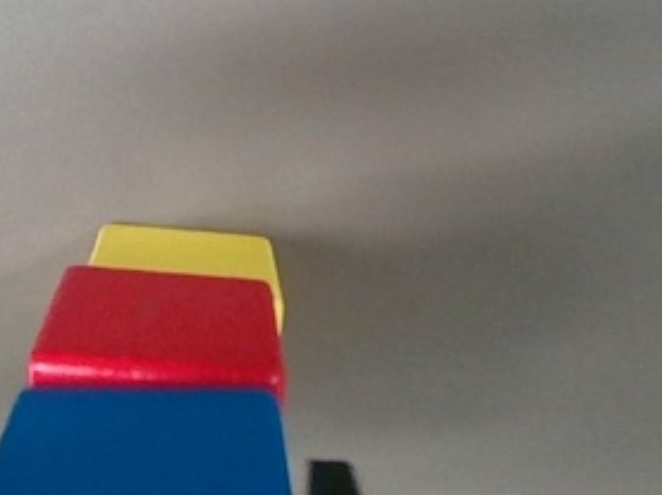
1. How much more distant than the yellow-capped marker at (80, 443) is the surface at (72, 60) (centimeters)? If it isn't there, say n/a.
n/a
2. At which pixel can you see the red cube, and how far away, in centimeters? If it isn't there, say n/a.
(158, 335), 17.9 cm
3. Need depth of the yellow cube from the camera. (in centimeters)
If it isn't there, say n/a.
23.9 cm
